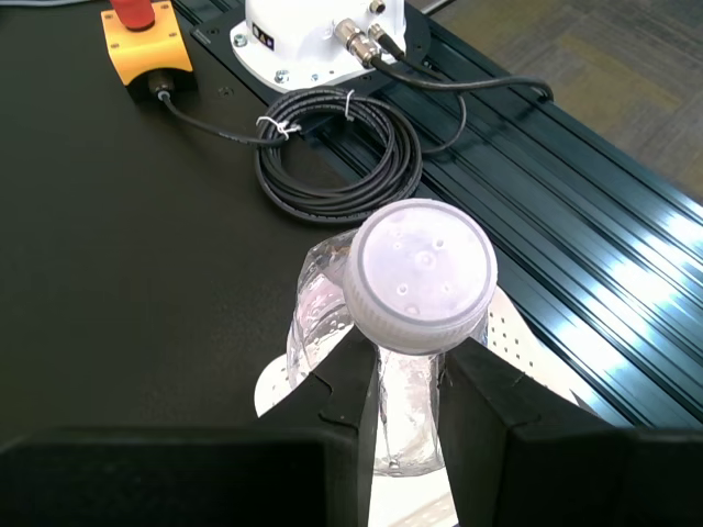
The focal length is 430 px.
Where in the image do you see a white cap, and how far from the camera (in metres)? 420,273, 0.079 metres
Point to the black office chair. This image doesn't seem to have a black office chair in it.
